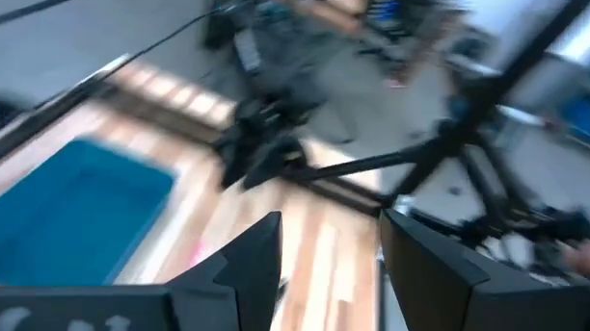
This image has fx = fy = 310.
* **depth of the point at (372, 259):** 0.68 m
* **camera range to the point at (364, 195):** 0.79 m
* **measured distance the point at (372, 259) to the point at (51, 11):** 2.65 m
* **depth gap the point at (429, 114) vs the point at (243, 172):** 2.72 m
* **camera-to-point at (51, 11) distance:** 2.14 m
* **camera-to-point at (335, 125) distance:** 2.46 m
